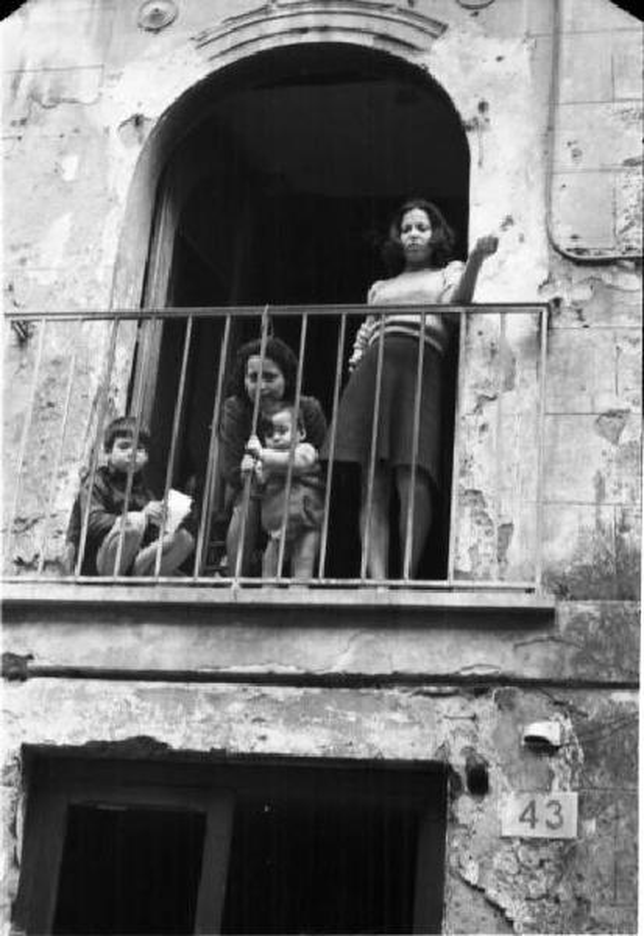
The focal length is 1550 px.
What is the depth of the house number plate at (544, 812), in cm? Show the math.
Edge pixels: (500, 815), (578, 815)
True size ≈ 29.1 cm
Size in pixels = 578 - 500 = 78 px
Depth = focal length × true size / size in pixels = 1550 × 29.1 / 78 = 578.3 cm
